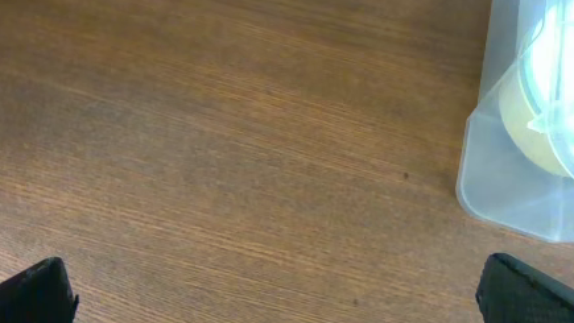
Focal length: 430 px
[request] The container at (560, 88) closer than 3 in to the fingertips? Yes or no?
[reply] No.
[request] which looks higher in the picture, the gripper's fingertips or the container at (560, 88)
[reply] The container at (560, 88).
